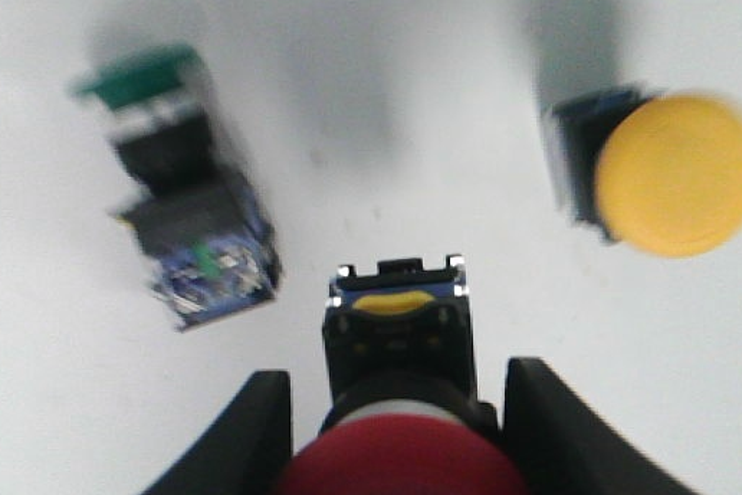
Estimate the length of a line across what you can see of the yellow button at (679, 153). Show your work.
Actual span ≈ 3.8 cm
Edges: (679, 95), (679, 255)
Span in pixels = 255 − 95 = 160 px
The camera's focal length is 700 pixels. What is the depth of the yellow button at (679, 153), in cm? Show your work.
Depth = focal length × actual span ÷ span in pixels = 700 × 3.8 ÷ 160 = 16.6 cm
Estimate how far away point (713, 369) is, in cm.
25.6
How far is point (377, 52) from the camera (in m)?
0.228
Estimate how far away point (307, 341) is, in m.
0.247
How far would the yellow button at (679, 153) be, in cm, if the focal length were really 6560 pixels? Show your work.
Depth = focal length × actual span ÷ span in pixels = 6560 × 3.8 ÷ 160 = 155.8 cm
